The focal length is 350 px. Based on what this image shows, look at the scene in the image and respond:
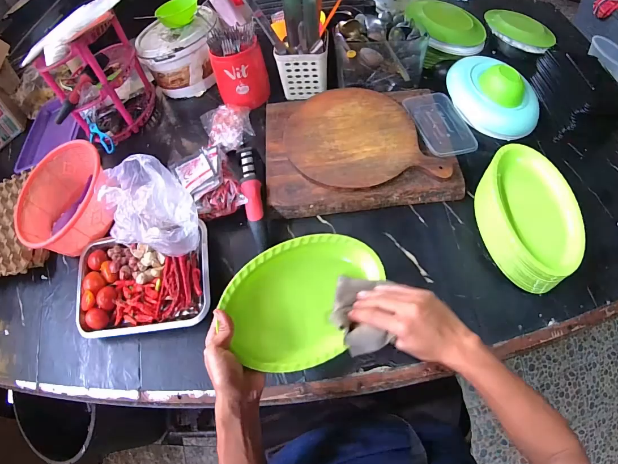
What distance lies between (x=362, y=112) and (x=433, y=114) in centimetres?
15.6

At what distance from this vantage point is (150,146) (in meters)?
0.755

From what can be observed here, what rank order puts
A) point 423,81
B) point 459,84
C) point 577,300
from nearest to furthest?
point 577,300 → point 459,84 → point 423,81

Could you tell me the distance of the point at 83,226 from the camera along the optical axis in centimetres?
60.7

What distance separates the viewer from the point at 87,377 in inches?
21.04

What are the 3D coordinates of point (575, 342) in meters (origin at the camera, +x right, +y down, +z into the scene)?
(1.219, 0.520, 1.197)

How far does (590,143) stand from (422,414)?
784 mm

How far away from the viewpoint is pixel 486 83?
63.8 centimetres

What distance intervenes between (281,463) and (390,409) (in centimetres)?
19.8

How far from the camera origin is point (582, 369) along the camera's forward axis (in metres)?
1.132

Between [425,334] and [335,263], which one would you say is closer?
[425,334]

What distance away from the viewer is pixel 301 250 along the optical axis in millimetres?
485

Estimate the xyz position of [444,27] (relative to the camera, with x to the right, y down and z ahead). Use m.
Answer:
(0.337, -0.519, 0.720)

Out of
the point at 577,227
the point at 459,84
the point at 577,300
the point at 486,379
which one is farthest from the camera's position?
the point at 459,84

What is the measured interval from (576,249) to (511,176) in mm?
167

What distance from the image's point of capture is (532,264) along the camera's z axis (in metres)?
0.458

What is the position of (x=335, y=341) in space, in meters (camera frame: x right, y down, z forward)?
(0.035, 0.148, 0.453)

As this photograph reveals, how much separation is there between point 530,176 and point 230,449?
611 mm

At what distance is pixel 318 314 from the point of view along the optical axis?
0.467 metres

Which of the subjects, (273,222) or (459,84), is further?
(459,84)

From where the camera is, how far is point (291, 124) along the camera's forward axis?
2.265 feet

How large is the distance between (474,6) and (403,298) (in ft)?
3.444

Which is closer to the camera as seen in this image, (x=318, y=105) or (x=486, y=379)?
(x=486, y=379)
